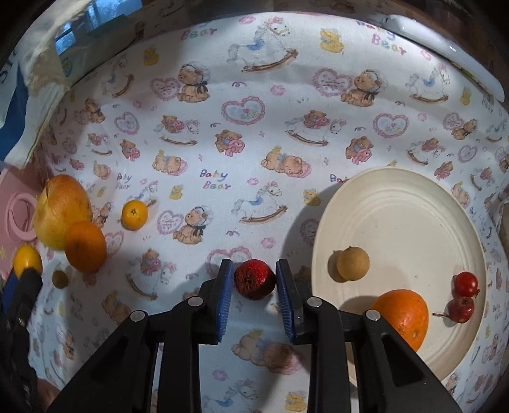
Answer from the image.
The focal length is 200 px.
Prompt: Is the small dark red fruit at x=254, y=281 farther from the camera than the white plate at x=413, y=196, or is it the other way around?
Response: white plate

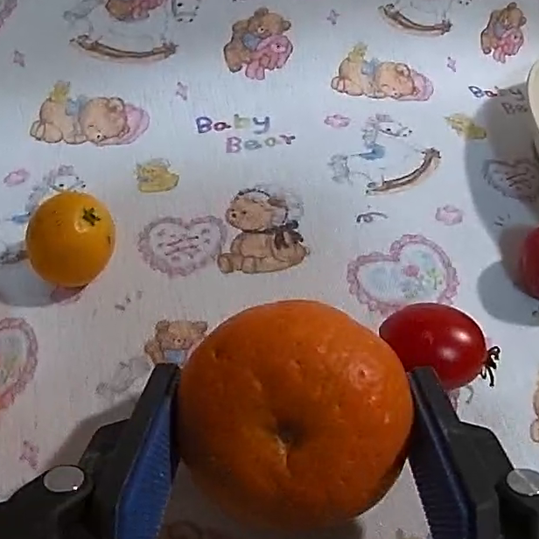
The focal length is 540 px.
Prompt: Is the cherry tomato at x=437, y=344 farther from the camera than the orange at x=294, y=412, or is it the other way around?
Response: cherry tomato

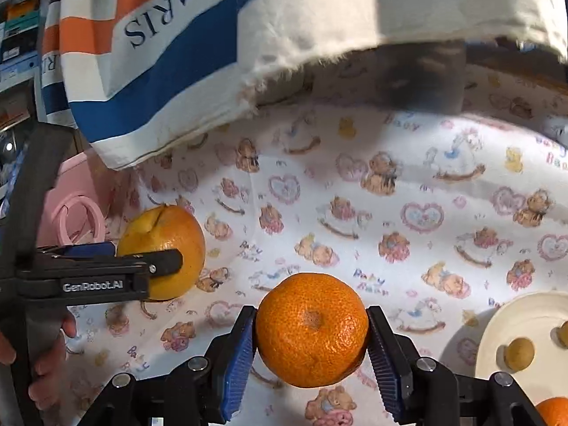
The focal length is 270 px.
Prompt: Is the round orange mandarin at x=312, y=337 farther from the camera than the cream round ceramic plate at x=527, y=311, or is it the other way around?
Response: cream round ceramic plate

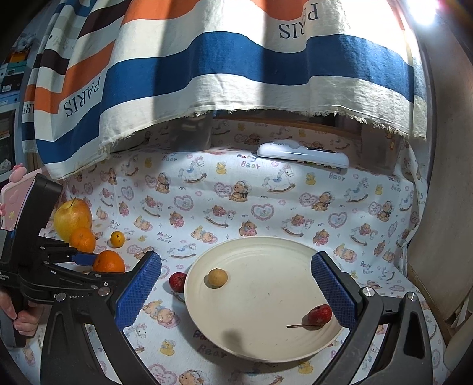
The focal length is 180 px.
Prompt: Is the white remote at x=301, y=155 farther from the camera than the striped towel at x=207, y=74, or is it the other way around?
Response: white remote

